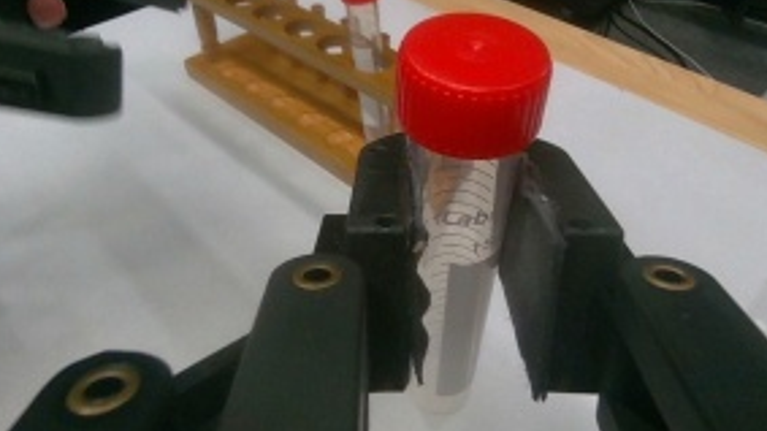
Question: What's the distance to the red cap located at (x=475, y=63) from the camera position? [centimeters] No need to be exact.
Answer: about 6 cm

